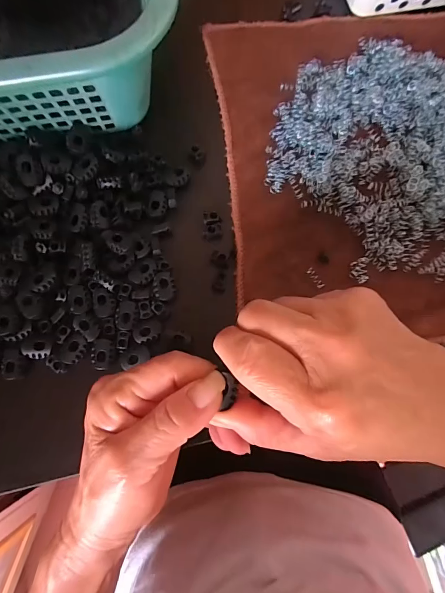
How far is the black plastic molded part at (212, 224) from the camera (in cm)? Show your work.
Edge pixels: (212, 211), (212, 240)
True span: about 2.2 cm
Span in pixels = 240 - 211 = 29 px
Focal length: about 340 px
Distance = focal length * true span / span in pixels = 340 * 2.2 / 29 = 25.8 cm
